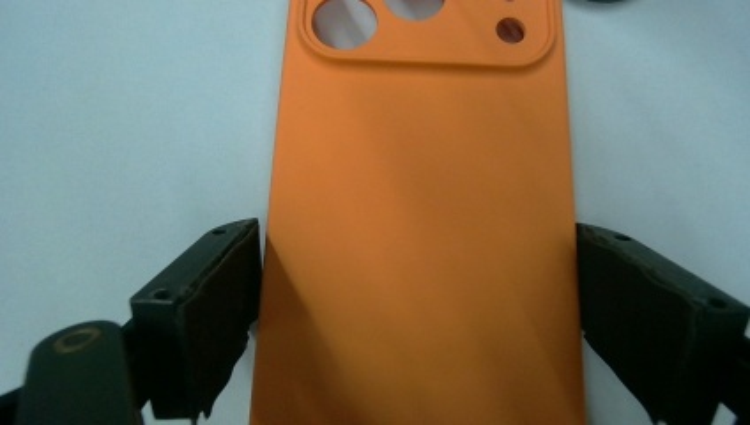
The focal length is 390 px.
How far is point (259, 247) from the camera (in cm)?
8.4
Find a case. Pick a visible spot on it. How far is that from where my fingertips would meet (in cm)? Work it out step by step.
Where the fingertips would meet: pixel (404, 234), depth: about 11.2 cm
Case: pixel (416, 177), depth: about 7.7 cm
Ahead = object depth - fingertip depth = 7.7 - 11.2 = -3.5 cm
Right of the fingertips: about 0.0 cm
Down from the fingertips: about -1.3 cm
Straight-line distance = sqrt(ahead^2 + right^2 + down^2) = sqrt((-3.5)^2 + 0.0^2 + (-1.3)^2) = 3.7 cm
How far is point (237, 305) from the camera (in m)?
0.077
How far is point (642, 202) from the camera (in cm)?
10.3
